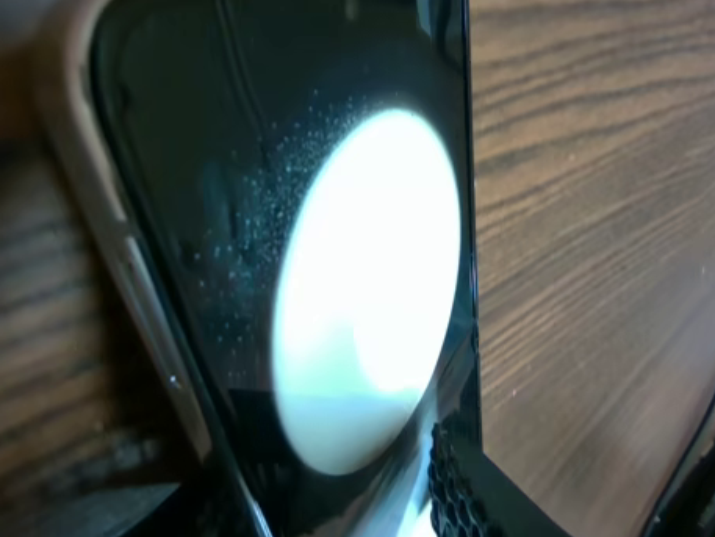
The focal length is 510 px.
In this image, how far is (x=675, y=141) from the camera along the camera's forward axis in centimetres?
17.6

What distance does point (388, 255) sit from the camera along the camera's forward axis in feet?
0.29

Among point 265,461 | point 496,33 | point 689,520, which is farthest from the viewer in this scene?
point 689,520

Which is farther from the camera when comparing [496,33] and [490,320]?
[490,320]

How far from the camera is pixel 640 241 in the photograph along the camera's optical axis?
18.5 centimetres

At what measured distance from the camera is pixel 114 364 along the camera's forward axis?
73 millimetres

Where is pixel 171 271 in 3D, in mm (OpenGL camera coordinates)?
(-24, 0, -65)

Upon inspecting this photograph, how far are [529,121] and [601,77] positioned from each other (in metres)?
0.03

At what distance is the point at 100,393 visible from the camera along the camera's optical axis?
0.07 metres

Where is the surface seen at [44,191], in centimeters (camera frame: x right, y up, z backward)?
(-3.8, 0.9, -6.1)

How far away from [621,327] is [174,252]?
0.615ft

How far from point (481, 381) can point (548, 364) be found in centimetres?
3.7

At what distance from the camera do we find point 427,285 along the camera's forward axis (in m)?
0.10

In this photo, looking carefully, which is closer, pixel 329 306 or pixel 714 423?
pixel 329 306

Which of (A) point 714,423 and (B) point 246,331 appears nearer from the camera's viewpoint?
(B) point 246,331

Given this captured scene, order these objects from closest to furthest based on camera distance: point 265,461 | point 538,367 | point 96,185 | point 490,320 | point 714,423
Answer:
point 96,185, point 265,461, point 490,320, point 538,367, point 714,423

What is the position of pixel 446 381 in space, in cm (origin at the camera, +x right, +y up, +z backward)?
(1.9, -2.4, -10.7)

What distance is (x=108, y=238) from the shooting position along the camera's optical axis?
0.211ft

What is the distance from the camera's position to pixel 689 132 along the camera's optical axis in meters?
0.18

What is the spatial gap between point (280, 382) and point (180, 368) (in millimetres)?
15

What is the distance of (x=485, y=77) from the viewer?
0.10 meters

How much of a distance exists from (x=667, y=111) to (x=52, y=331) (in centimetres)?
18.2

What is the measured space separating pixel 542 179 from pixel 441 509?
0.274 ft
